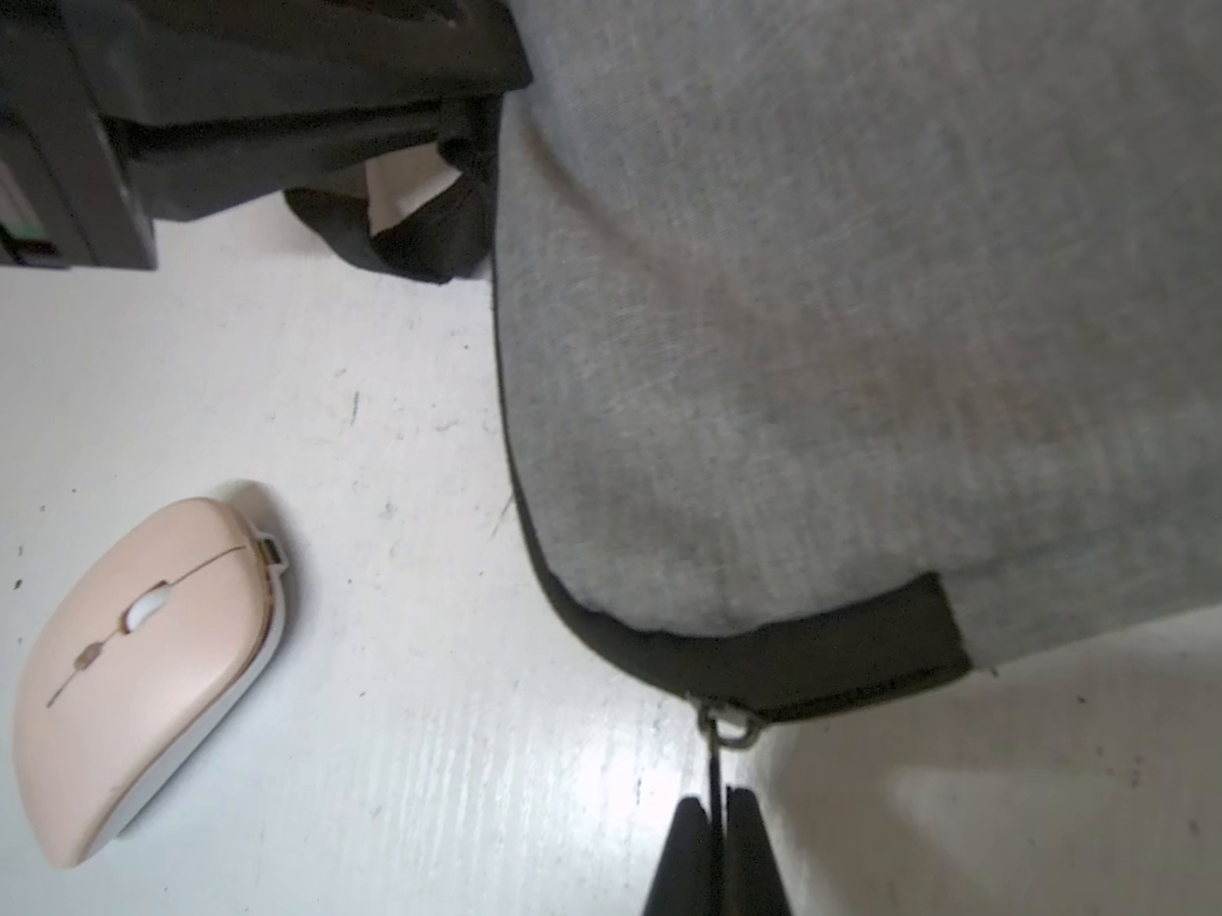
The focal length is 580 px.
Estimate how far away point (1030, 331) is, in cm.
8.4
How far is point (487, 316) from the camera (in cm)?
16.1
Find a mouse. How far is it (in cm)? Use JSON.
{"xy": [158, 640], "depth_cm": 15.6}
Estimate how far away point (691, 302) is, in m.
0.107
